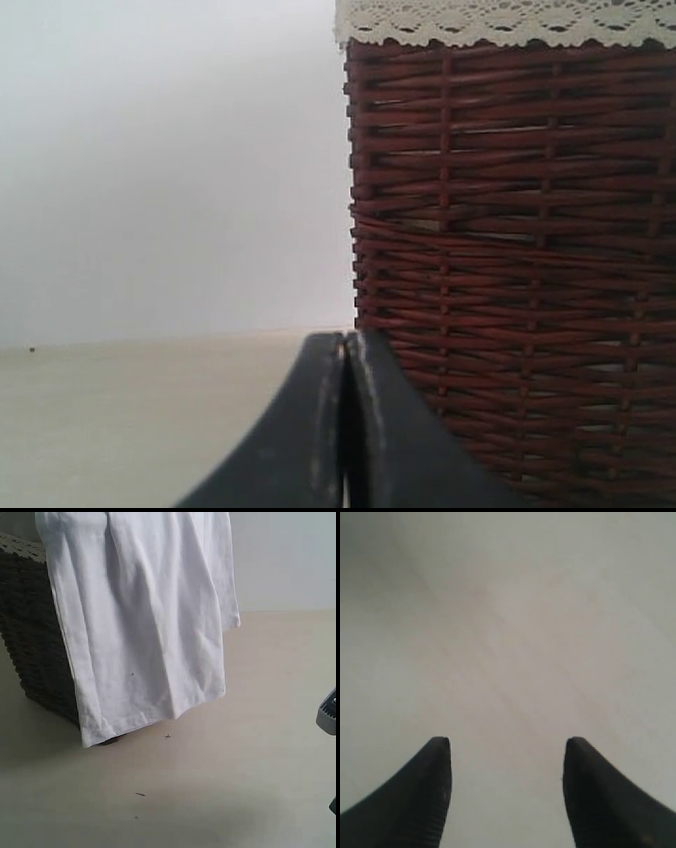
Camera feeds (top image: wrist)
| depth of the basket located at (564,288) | 24.0 cm |
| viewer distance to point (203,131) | 62.9 cm |
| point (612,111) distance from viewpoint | 21.4 cm |
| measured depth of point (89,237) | 66.1 cm |
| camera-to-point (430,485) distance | 7.4 cm |
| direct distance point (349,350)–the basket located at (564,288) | 15.3 cm |
